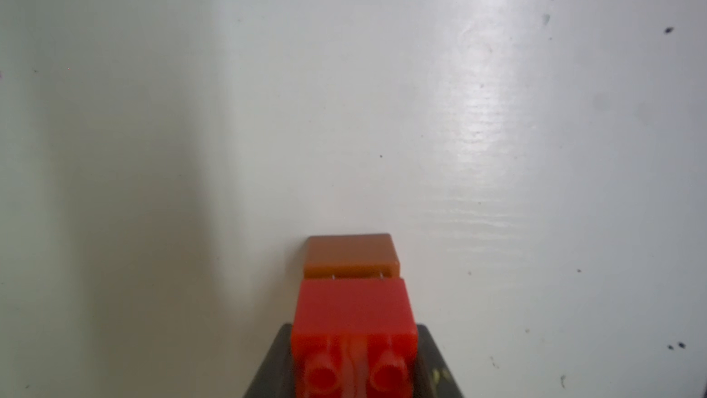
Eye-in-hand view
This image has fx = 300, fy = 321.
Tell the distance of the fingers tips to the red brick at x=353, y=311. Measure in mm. 22 mm
